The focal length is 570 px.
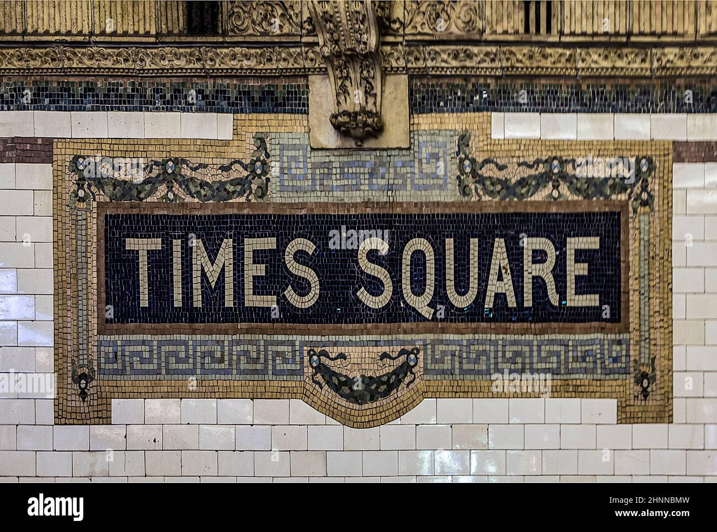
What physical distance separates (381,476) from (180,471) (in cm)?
118

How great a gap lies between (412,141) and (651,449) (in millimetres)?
2269

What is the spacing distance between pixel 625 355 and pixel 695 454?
710mm

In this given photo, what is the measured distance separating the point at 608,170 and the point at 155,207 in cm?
264

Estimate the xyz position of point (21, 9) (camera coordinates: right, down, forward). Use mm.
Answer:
(-1949, -1488, 3287)

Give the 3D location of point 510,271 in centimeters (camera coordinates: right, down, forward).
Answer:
(89, 3, 331)

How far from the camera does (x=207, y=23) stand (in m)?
3.32

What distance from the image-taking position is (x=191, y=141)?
10.9 ft

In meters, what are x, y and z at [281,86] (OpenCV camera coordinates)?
(-0.45, -1.05, 3.33)

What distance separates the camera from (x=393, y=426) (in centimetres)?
331

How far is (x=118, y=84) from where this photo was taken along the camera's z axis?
10.9 feet

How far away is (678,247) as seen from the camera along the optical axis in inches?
130

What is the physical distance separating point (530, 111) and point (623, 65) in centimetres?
59

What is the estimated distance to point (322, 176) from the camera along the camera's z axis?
10.9ft

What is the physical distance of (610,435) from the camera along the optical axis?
3309 mm

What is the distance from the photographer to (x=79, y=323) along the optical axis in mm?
3320

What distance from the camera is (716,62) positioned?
10.7ft

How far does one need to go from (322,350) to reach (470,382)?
887 millimetres
